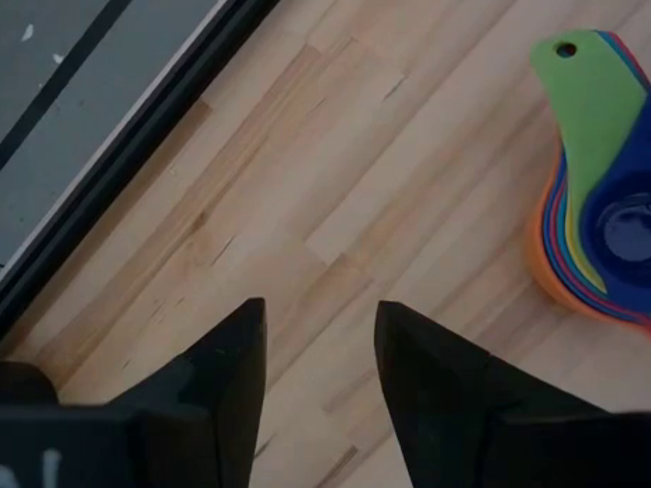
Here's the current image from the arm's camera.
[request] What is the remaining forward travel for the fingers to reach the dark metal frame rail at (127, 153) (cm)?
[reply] about 22.8 centimetres
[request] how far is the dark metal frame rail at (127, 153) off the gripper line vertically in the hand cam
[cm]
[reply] up by 0.5 centimetres
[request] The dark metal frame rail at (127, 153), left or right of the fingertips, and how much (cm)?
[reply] left by 12.4 centimetres
